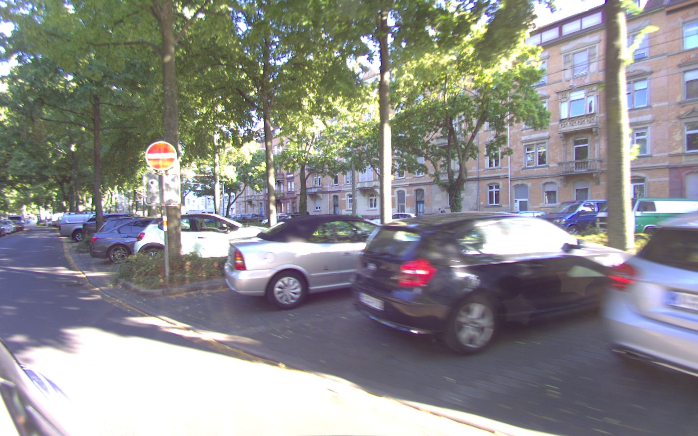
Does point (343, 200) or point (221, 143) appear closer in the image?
point (221, 143)

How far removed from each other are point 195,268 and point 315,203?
51.4 meters

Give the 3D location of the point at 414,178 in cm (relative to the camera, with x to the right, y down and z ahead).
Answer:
(851, -440, 4349)

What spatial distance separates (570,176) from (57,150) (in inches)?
1633

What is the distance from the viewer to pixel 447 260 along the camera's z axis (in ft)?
16.8

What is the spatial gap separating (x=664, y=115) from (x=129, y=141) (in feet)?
119

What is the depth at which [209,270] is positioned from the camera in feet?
25.1

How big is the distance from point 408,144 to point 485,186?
1248 centimetres

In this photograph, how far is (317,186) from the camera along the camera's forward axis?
58307 mm

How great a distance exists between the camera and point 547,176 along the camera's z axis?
3221 cm

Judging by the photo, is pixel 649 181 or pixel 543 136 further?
pixel 543 136

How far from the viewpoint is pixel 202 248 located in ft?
32.8

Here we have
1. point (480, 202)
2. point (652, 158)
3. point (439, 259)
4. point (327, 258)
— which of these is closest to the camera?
point (439, 259)

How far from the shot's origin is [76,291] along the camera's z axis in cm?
781

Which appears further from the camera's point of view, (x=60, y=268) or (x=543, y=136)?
(x=543, y=136)

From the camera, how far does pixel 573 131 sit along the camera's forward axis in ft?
98.1

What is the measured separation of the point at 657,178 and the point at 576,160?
17.4ft

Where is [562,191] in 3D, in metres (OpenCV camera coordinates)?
(18.95, -2.14, 31.42)

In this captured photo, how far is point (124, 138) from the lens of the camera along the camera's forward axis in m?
21.7

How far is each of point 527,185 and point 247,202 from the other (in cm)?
5528

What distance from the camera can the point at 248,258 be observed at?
533cm

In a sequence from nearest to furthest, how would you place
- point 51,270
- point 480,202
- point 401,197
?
point 51,270, point 480,202, point 401,197

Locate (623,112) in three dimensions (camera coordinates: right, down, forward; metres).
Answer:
(5.27, -1.91, 6.82)
